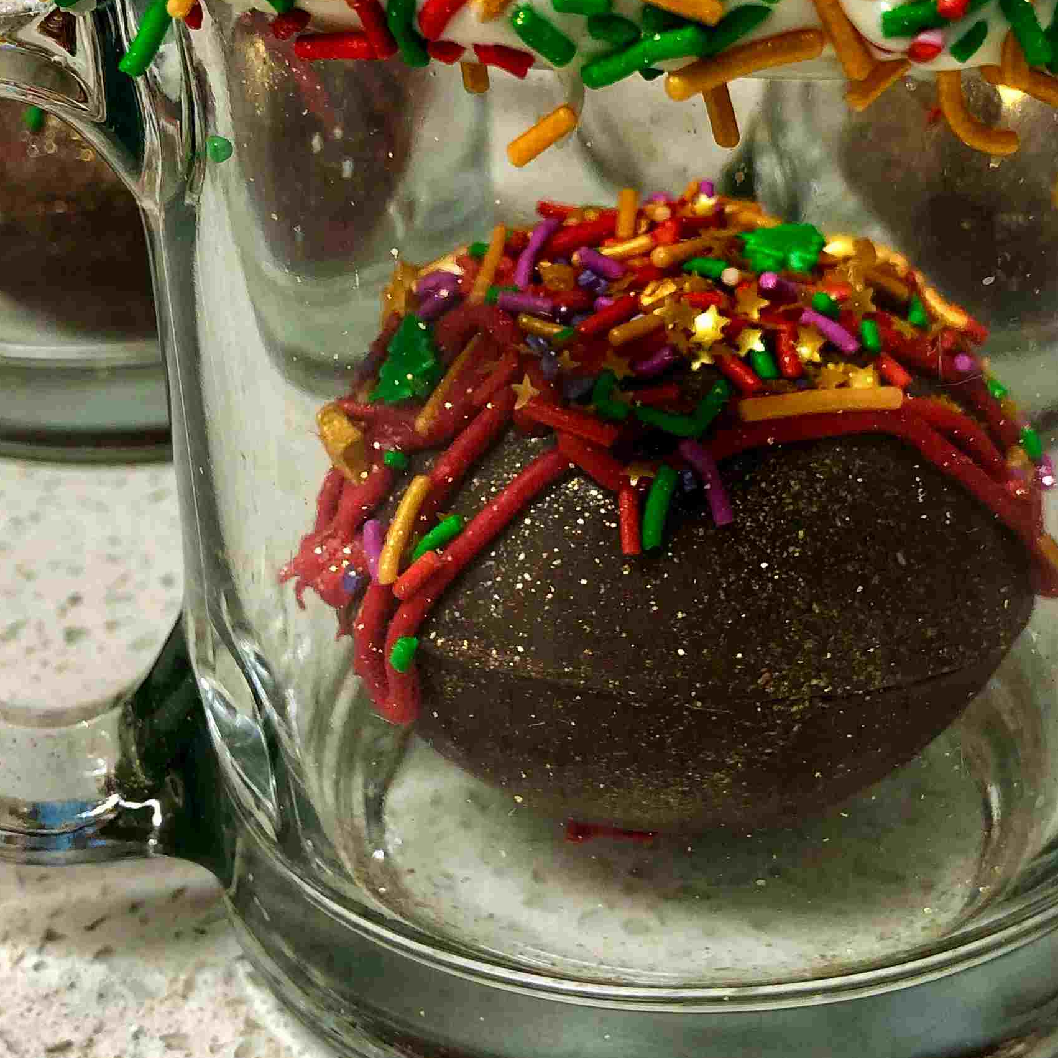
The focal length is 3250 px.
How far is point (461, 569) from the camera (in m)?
0.260
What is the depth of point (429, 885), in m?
0.270
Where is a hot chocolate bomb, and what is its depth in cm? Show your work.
Position in the image: (679, 519)
Endpoints: (323, 508), (1057, 547)
Span in the image = √((1057 − 323)² + (547 − 508)²) = 735 px
Real span ≈ 5.9 cm
Depth = focal length × real span ÷ span in the image = 3250 × 5.9 ÷ 735 = 26.1 cm
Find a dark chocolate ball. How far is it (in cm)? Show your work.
Position in the image: (722, 641)
Endpoints: (423, 692), (1026, 579)
Span in the image = √((1026 − 423)² + (692 − 579)²) = 613 px
Real span ≈ 4.9 cm
Depth = focal length × real span ÷ span in the image = 3250 × 4.9 ÷ 613 = 26.0 cm
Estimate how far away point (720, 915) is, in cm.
26.5
